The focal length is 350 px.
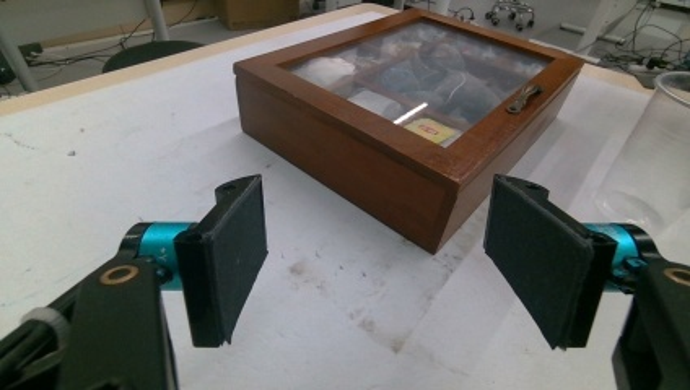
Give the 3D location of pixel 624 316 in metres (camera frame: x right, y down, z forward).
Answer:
(0.158, 0.069, 0.198)

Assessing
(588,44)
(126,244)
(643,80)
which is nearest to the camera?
(126,244)

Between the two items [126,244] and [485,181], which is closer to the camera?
[126,244]

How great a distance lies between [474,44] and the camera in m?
0.37

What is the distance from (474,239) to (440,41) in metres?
0.23

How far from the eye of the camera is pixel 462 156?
201mm

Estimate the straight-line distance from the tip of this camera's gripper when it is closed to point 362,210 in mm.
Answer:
132

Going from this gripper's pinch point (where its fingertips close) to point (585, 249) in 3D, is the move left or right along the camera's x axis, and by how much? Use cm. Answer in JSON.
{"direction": "right", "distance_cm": 3.8}

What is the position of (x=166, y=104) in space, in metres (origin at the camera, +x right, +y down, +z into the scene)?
(-0.169, -0.085, 0.332)

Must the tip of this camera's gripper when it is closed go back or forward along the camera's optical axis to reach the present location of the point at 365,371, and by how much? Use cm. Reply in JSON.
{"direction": "forward", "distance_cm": 5.3}

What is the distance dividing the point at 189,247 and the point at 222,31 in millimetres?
2687

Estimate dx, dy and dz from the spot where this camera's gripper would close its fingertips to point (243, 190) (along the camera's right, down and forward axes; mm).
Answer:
(-38, -9, -17)

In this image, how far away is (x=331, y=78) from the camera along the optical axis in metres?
0.28

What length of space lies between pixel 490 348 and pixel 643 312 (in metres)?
0.13

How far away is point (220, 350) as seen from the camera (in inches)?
6.63

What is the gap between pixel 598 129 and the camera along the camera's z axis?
35.9cm

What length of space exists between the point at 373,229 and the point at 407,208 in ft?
0.10

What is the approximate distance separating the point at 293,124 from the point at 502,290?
172 mm

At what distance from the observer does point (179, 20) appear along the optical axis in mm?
2398

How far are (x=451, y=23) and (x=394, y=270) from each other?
1.035 feet

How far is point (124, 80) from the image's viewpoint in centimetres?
37.7

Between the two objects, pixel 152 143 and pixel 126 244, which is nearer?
pixel 126 244

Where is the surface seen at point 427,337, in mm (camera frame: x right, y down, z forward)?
(42, 73, 181)

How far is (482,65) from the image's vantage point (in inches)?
12.84

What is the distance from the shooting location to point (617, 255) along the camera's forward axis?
7.7cm

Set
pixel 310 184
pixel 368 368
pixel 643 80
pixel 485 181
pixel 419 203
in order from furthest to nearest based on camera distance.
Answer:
pixel 643 80
pixel 310 184
pixel 485 181
pixel 419 203
pixel 368 368

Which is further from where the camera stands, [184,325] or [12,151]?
[12,151]
